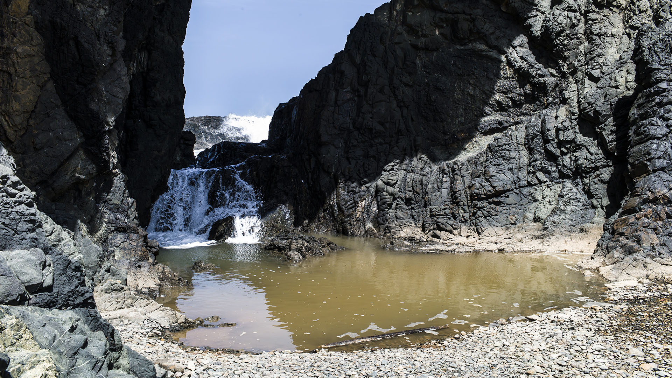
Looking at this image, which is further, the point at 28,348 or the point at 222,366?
the point at 222,366

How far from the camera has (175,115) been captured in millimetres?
26031

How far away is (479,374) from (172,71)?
957 inches

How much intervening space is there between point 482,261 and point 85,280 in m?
16.5

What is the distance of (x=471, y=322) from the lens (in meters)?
10.9

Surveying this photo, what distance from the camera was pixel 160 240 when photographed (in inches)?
979

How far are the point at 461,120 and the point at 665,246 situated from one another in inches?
567

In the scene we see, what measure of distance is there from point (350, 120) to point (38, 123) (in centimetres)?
2009

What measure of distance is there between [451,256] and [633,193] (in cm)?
799

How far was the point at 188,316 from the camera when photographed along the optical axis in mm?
11273

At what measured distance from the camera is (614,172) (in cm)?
2177

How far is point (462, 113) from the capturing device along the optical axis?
27688 mm

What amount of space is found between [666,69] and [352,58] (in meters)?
17.4

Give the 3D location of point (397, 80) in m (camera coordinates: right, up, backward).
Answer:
(4.08, 7.23, -29.02)

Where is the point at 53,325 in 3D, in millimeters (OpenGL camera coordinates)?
(-3100, -1497, -4773)

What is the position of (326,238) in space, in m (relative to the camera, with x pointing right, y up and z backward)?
(-0.59, -2.90, -25.64)

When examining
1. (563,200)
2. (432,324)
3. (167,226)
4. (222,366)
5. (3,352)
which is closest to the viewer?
(3,352)

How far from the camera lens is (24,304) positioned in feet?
15.9

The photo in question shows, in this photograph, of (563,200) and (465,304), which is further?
(563,200)

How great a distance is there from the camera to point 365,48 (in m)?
29.3

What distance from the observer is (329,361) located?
26.4ft

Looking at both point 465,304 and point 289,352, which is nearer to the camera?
point 289,352

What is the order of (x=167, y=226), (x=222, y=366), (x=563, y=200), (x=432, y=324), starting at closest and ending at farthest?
(x=222, y=366) < (x=432, y=324) < (x=563, y=200) < (x=167, y=226)
